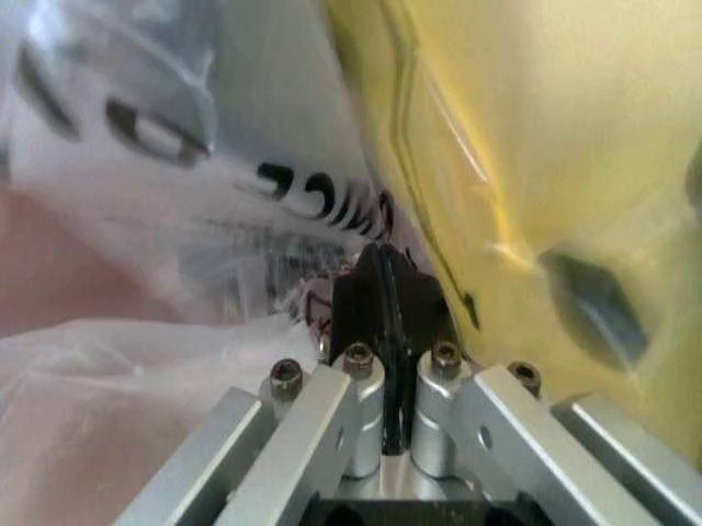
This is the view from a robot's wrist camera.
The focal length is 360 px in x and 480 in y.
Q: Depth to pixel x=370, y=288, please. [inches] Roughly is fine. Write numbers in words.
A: Five inches
